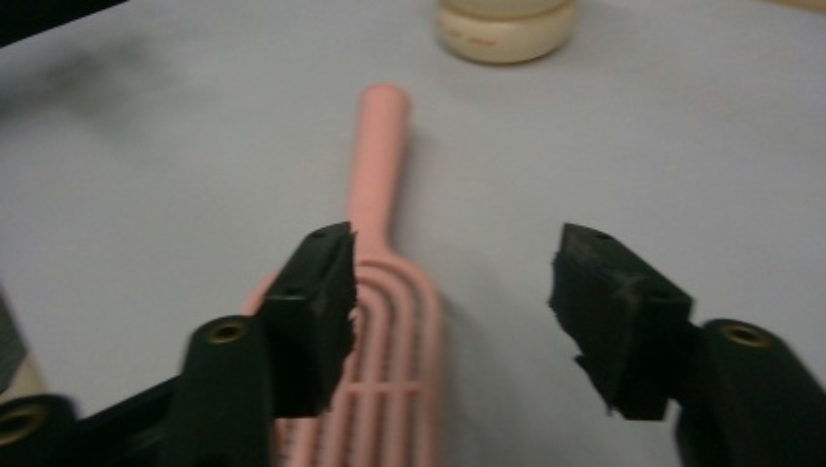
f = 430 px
<question>Test: the pink handle at pixel (386, 102) width greater than 5 centimetres? True or false?</question>
<answer>False</answer>
